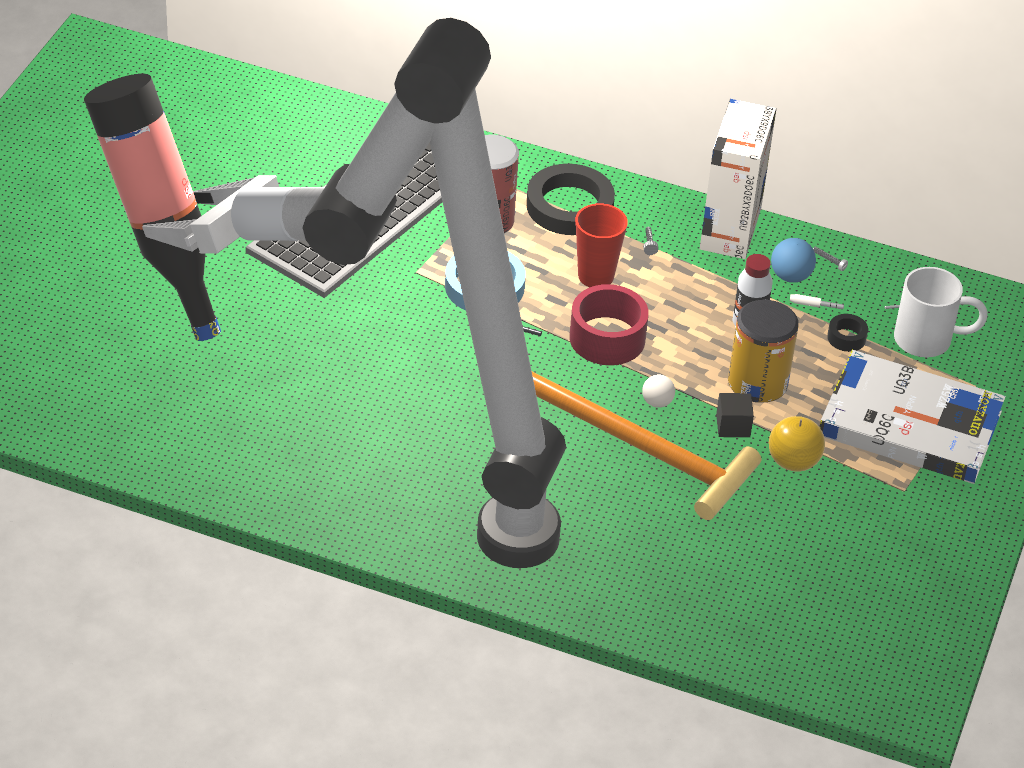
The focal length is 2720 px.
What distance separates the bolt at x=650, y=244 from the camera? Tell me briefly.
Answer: Close to 3.47m.
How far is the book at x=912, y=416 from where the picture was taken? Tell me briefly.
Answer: Roughly 3.26m.
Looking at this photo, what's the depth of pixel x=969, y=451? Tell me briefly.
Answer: 3.23m or so.
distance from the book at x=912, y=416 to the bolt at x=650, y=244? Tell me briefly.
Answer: It's about 0.43m.
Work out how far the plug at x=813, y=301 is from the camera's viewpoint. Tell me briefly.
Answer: It's about 3.42m away.
